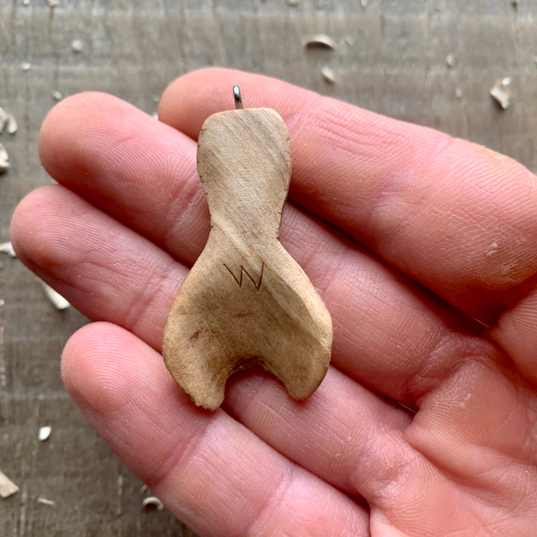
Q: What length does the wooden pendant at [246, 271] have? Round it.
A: 5 cm
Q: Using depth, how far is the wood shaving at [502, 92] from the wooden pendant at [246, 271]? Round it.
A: 7 cm
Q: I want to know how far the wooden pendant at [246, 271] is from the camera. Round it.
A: 13 cm
